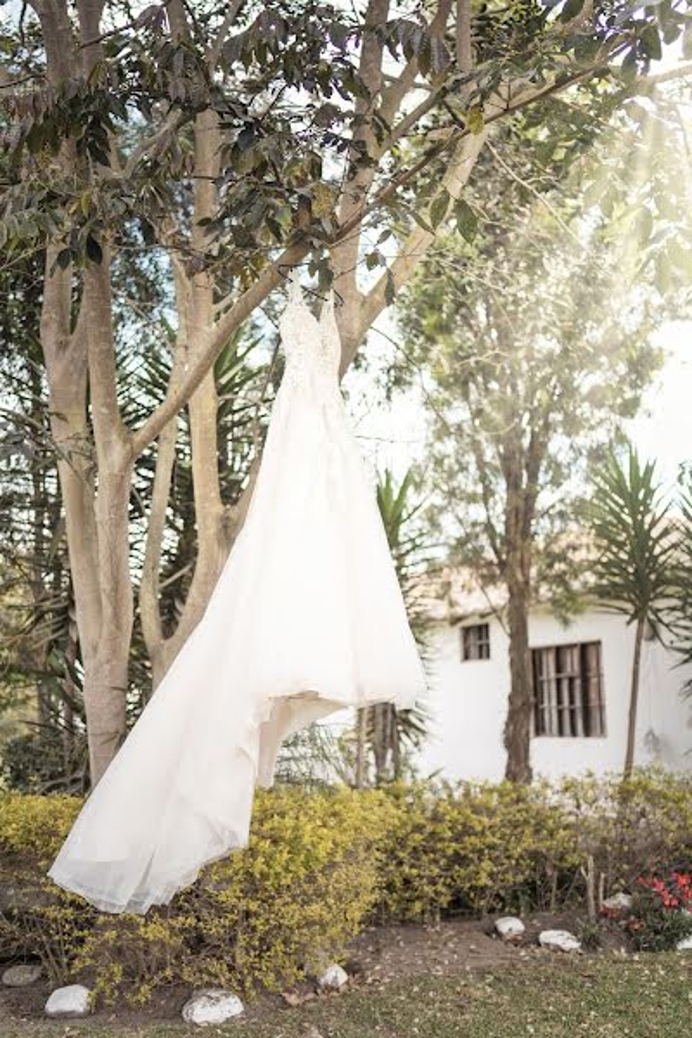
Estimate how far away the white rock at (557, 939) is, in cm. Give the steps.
Edge pixels: (538, 936), (581, 945)
Real size ≈ 21.9 cm
Size in pixels = √((581 - 538)² + (945 - 936)²) = 44 px
Focal length ≈ 1190 px
Distance from the camera = focal length × real size / size in pixels = 1190 × 21.9 / 44 = 592.3 cm
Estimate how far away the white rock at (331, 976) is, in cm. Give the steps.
Edge pixels: (317, 979), (348, 978)
Real size ≈ 13.4 cm
Size in pixels = √((348 - 317)² + (979 - 978)²) = 31 px
Distance from the camera = focal length × real size / size in pixels = 1190 × 13.4 / 31 = 514.4 cm
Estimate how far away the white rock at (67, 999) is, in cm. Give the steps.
Edge pixels: (45, 1002), (90, 1002)
Real size ≈ 18.2 cm
Size in pixels = 90 - 45 = 45 px
Distance from the camera = focal length × real size / size in pixels = 1190 × 18.2 / 45 = 481.3 cm
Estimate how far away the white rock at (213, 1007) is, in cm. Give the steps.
Edge pixels: (181, 1012), (244, 1006)
Real size ≈ 24.6 cm
Size in pixels = √((244 - 181)² + (1012 - 1006)²) = 63 px
Distance from the camera = focal length × real size / size in pixels = 1190 × 24.6 / 63 = 464.7 cm
